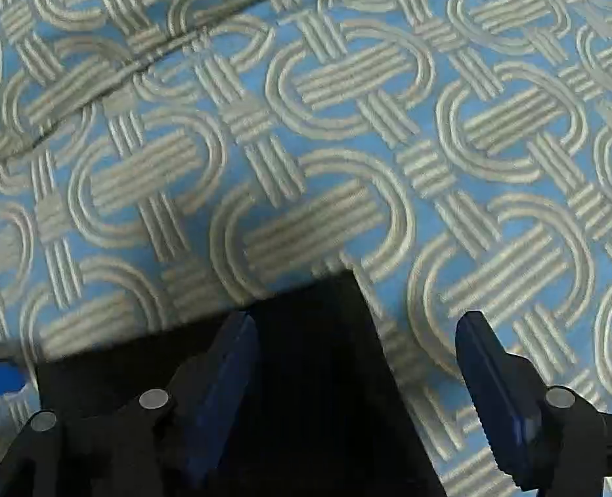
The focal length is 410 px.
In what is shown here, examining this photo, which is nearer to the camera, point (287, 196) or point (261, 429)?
point (261, 429)

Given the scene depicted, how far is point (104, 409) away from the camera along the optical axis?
142 millimetres

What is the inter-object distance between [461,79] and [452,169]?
0.05 metres

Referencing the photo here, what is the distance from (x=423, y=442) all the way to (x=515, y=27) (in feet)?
0.72

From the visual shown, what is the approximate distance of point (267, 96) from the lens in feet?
0.60

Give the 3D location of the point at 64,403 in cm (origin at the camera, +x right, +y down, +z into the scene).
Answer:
(-10.7, 6.9, 14.5)

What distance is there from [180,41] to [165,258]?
12.5 cm

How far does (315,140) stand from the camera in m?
0.17

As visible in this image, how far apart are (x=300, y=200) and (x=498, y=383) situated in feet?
0.36

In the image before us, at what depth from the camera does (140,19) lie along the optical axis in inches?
7.00

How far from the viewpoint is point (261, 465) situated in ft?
0.42

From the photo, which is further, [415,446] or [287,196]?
[287,196]

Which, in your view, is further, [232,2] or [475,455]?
[232,2]

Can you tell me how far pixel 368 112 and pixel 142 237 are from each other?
117mm

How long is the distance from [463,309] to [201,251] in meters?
0.11

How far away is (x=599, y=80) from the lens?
0.17 metres

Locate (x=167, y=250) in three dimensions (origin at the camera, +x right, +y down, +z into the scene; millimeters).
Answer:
(-60, 2, 168)

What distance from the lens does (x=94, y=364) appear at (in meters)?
0.15

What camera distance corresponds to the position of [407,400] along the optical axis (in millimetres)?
137

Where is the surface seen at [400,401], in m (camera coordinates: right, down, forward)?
(0.033, 0.056, 0.137)

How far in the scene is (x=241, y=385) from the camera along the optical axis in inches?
3.95
